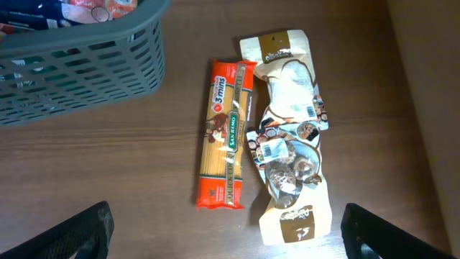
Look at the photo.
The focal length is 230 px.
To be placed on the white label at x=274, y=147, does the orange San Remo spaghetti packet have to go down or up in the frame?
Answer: down
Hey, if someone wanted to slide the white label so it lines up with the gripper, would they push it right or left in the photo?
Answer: left
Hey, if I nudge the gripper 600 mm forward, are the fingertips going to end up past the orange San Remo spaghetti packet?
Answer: yep
